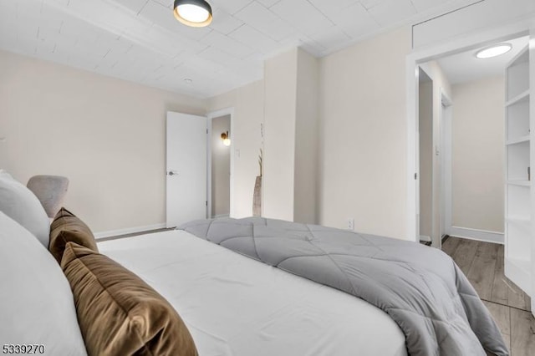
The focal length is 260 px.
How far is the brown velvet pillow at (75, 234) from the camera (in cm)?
88.7
